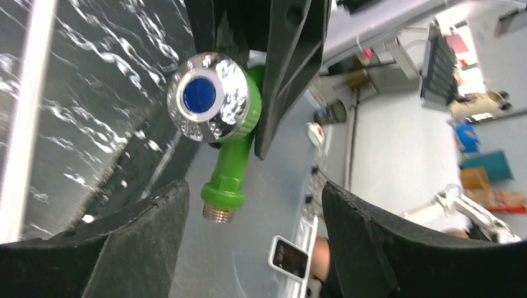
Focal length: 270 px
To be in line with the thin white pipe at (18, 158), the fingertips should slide 31.6 cm to the left.
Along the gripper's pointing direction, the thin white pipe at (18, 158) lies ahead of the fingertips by 13.6 cm.
